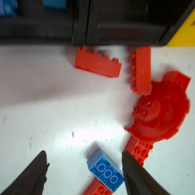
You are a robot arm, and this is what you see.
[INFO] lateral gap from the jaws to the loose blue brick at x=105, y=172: 3.6 cm to the right
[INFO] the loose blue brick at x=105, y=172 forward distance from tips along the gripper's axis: 4.6 cm
